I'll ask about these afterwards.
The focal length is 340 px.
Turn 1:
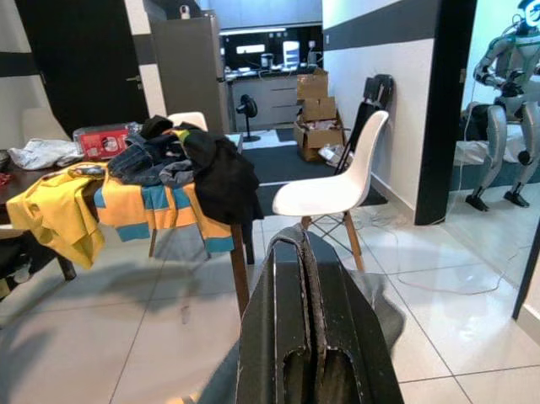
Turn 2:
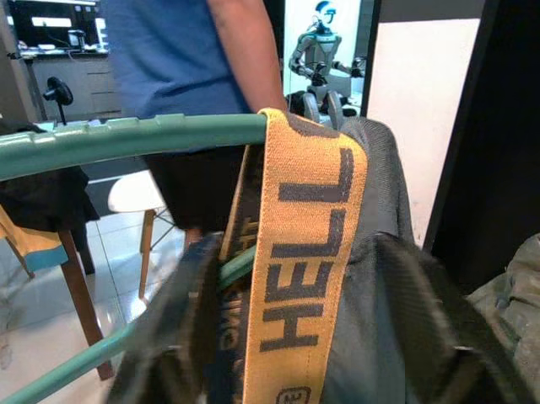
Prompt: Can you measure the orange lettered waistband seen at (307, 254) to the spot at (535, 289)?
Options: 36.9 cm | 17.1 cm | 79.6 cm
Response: 79.6 cm

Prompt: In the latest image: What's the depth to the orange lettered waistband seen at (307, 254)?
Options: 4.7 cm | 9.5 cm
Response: 9.5 cm

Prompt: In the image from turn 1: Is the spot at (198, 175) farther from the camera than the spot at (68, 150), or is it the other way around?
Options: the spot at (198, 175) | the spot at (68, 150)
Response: the spot at (68, 150)

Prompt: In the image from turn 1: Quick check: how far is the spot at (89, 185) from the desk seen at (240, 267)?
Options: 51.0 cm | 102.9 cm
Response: 51.0 cm

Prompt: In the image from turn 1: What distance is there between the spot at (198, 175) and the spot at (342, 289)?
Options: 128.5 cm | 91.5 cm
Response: 91.5 cm

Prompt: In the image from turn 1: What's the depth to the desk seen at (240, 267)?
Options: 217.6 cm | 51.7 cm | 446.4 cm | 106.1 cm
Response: 106.1 cm

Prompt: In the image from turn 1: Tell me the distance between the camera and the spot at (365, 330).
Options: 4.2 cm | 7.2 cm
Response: 7.2 cm

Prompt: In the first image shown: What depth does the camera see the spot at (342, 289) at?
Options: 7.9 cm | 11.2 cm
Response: 7.9 cm

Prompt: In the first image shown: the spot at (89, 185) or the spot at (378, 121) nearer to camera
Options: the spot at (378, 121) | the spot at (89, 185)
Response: the spot at (89, 185)

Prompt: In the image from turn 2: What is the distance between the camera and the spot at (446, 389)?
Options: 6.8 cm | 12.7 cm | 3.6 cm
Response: 6.8 cm

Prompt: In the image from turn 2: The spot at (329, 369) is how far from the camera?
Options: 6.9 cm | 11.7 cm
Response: 11.7 cm

